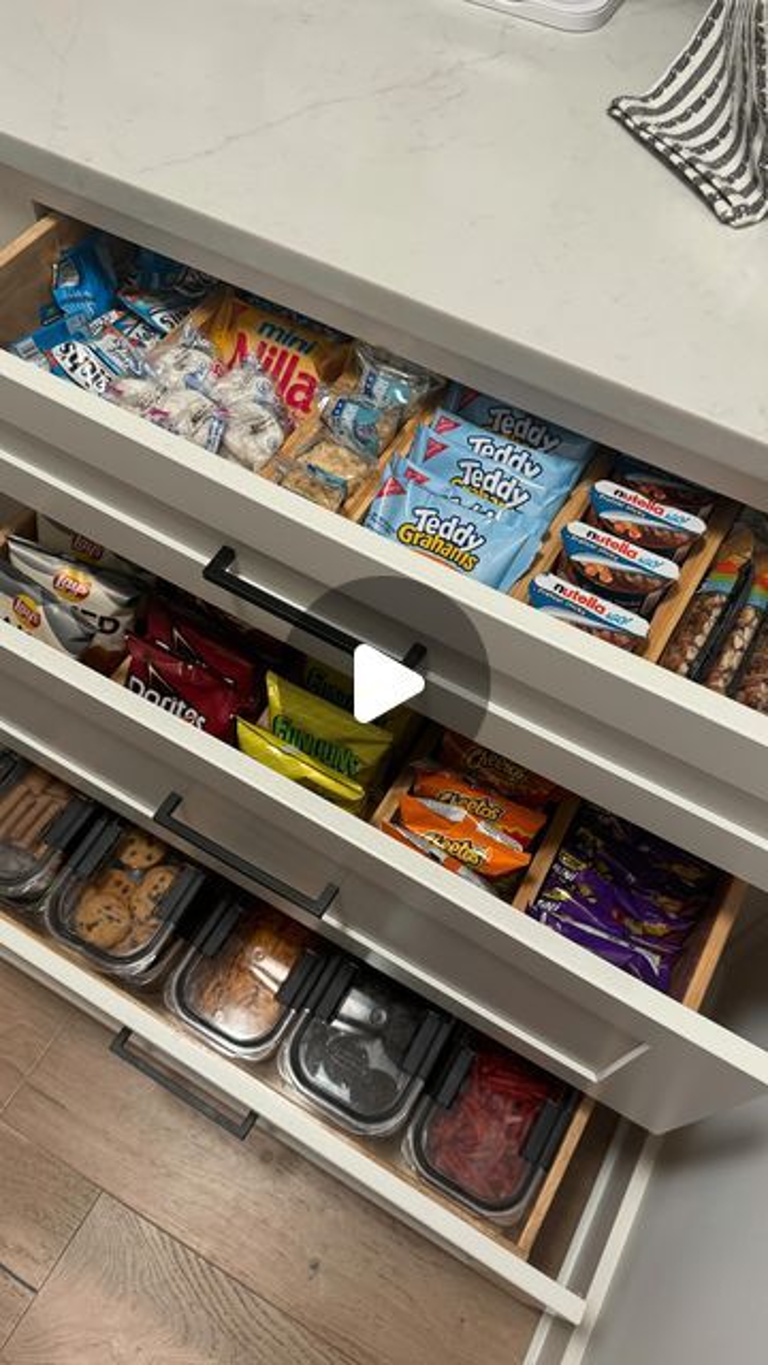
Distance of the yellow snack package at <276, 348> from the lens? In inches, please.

45.7

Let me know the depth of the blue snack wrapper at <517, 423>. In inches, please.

42.6

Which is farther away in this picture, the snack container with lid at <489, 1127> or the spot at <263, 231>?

snack container with lid at <489, 1127>

